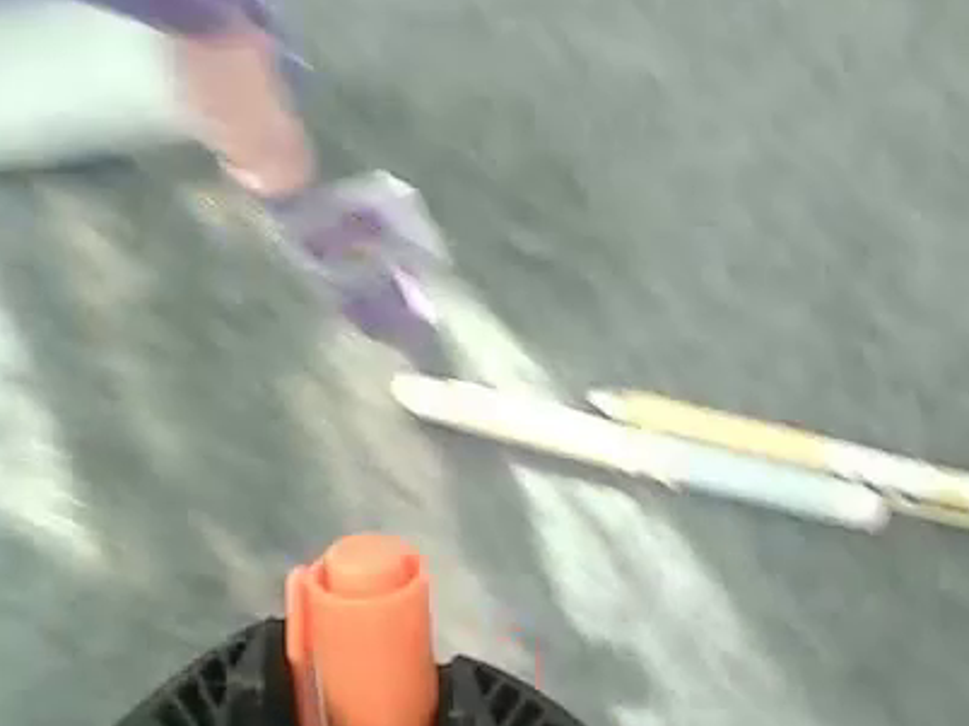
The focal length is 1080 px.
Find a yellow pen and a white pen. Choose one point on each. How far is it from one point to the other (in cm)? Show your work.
Yellow pen: pixel (926, 490), depth ≈ 32.2 cm
White pen: pixel (519, 418), depth ≈ 32.7 cm
Difference in the image plane ≈ 12.2 cm
Depth difference = 32.7 - 32.2 = 0.5 cm
Distance = sqrt(difference in the image plane^2 + depth difference^2) = sqrt(12.2^2 + 0.5^2) = 12.2 cm
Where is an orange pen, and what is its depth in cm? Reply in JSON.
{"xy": [357, 606], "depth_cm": 12.1}
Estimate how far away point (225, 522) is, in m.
0.322
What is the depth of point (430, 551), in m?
0.321
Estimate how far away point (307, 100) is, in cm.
34.4
